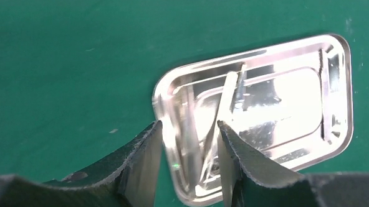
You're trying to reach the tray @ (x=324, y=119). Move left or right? right
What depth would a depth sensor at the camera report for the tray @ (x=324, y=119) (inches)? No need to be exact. roughly 13 inches
